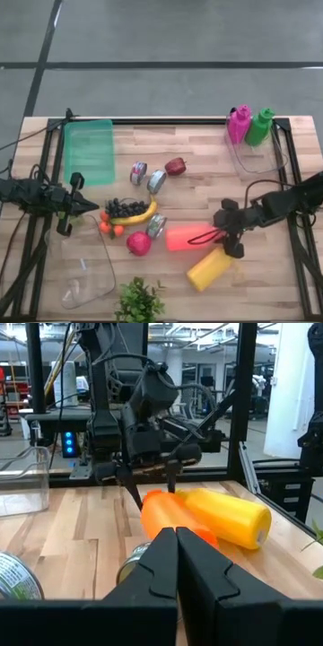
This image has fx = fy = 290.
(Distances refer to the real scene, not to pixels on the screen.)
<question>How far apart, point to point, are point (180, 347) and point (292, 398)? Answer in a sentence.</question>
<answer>A string stretched from point (180, 347) to point (292, 398) would measure 65.1 inches.</answer>
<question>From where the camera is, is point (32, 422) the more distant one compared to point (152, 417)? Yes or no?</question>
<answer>Yes</answer>
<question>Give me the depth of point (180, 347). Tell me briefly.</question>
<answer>The camera sees point (180, 347) at a depth of 159.1 inches.</answer>
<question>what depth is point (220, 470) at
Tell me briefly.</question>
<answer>The depth of point (220, 470) is 33.6 inches.</answer>
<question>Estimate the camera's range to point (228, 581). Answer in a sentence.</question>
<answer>The estimated depth of point (228, 581) from the camera is 2.6 inches.</answer>
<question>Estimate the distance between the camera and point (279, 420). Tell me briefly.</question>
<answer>The camera's distance to point (279, 420) comes out to 144.7 inches.</answer>
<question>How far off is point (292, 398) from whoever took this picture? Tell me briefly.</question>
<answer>The distance from the camera to point (292, 398) is 139.9 inches.</answer>
